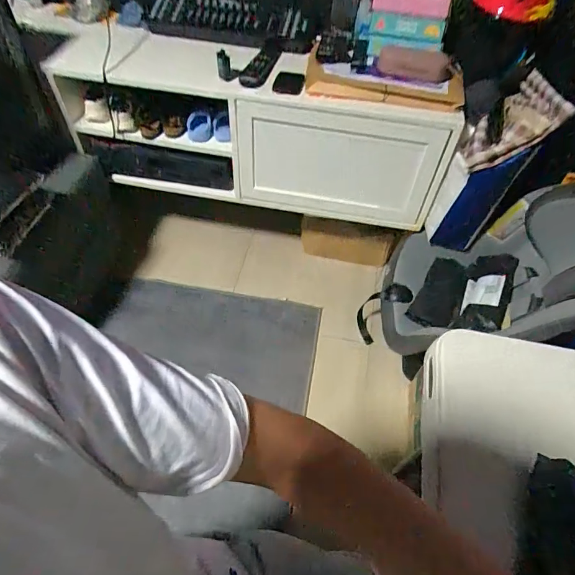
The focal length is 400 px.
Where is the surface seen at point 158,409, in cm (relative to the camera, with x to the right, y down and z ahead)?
(-8.7, 8.3, 26.8)

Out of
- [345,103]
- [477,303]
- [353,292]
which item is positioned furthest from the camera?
[353,292]

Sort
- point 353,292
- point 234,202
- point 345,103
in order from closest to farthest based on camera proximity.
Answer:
point 345,103
point 234,202
point 353,292

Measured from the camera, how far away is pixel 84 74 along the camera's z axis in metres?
1.096

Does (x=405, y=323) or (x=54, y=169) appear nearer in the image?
(x=405, y=323)

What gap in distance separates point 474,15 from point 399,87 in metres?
0.234

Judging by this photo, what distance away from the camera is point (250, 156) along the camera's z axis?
119.4 centimetres

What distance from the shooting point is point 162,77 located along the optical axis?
3.467ft

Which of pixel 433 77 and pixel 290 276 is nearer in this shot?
pixel 433 77

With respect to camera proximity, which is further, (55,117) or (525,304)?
(55,117)

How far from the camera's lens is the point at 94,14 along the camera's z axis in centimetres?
124.4

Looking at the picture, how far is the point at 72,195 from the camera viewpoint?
1.374 metres

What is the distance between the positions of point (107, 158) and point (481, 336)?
1214mm

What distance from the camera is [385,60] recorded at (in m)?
1.012

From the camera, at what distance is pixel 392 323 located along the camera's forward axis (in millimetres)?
1167

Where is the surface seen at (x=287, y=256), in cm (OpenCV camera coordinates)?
(0.0, -12.3, 164.6)

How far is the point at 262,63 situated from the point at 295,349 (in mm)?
836

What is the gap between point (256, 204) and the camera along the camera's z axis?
1.298m

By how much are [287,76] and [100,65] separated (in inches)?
19.19

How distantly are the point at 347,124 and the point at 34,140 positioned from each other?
950mm

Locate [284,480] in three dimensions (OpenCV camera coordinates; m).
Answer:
(-0.002, 0.166, 0.334)

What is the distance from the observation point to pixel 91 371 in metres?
0.248

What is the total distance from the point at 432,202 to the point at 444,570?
0.990 m
